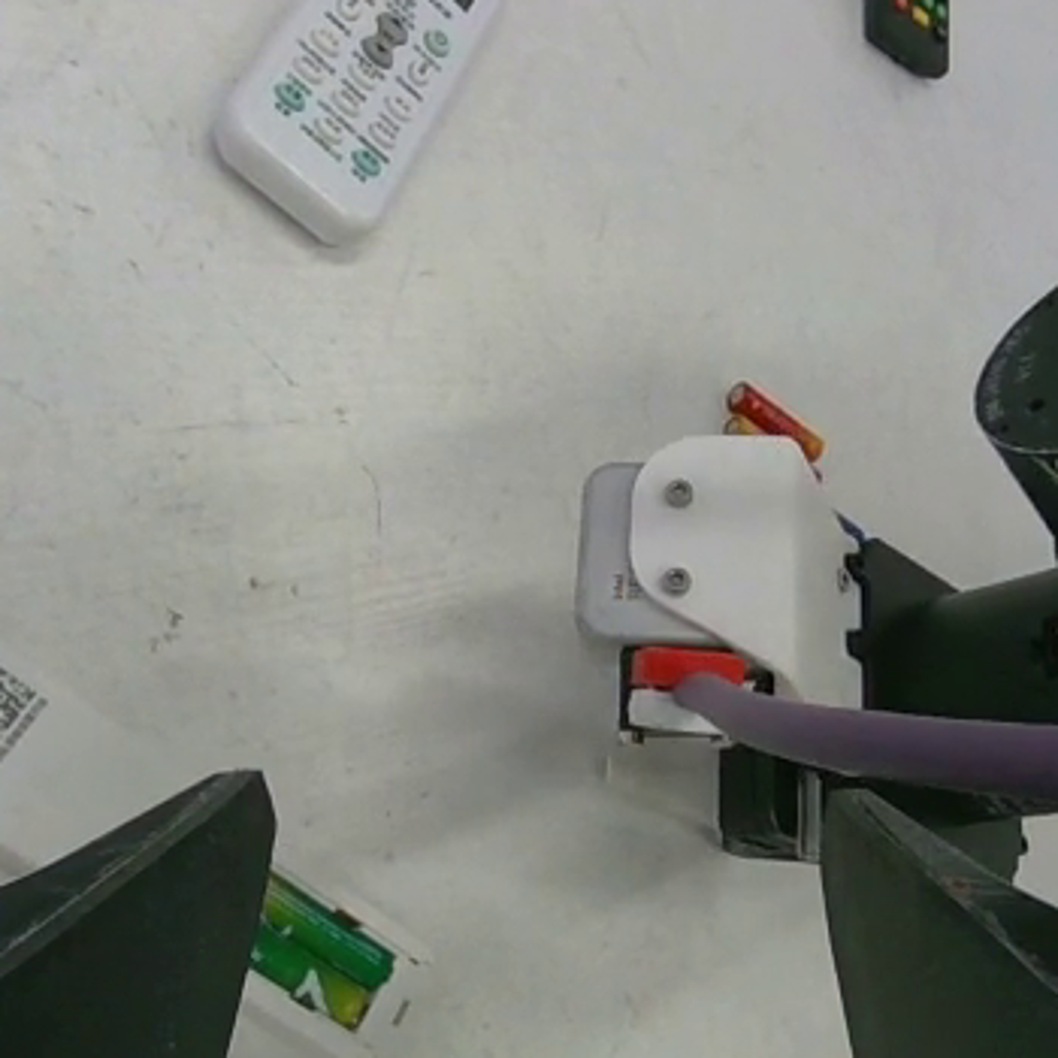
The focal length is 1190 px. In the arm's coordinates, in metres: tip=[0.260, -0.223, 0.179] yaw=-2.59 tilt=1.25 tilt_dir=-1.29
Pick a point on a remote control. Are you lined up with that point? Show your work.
Remote control: pixel (327, 122)
Spot straight below the gripper: (115, 890)
Gap right in the image ≈ 0.021 m
Gap up in the image ≈ 0.203 m
Image right, in the arm's axes = (cos(yaw), sin(yaw)) = (cos(-2.59), sin(-2.59)) = (-0.852, -0.524)
Image up, in the arm's axes = (-sin(yaw), cos(yaw)) = (0.524, -0.852)
Move = gap right · image right + gap up · image up = 0.021 · (-0.852, -0.524) + 0.203 · (0.524, -0.852) = (0.088, -0.184) m
Goal = tip + move = (0.260, -0.223) + (0.088, -0.184) = (0.348, -0.407) m
Distance to move = √(0.088² + (-0.184)²) = 0.204 m
Lined up (within 0.02 m)? 0.204 ≥ 0.02, so no
